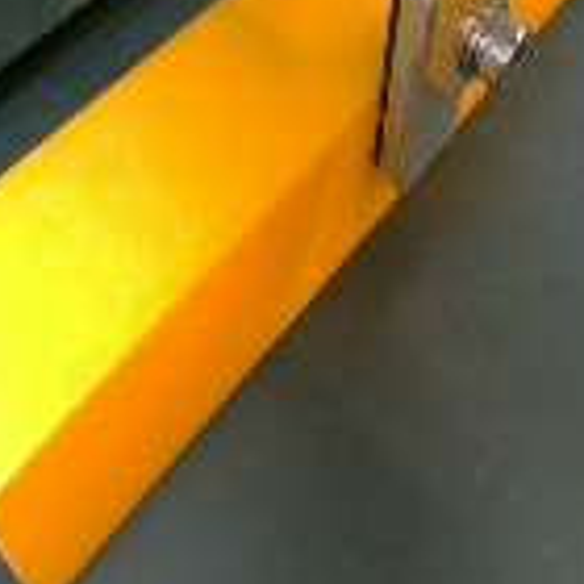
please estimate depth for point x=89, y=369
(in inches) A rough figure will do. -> 4 inches
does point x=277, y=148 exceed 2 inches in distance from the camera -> yes
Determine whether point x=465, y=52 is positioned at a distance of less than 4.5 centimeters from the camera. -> no
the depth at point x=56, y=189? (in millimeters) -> 110 millimeters
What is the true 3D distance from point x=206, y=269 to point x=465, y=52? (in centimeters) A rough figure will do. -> 5 centimeters
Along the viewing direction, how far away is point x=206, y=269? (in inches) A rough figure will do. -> 4 inches
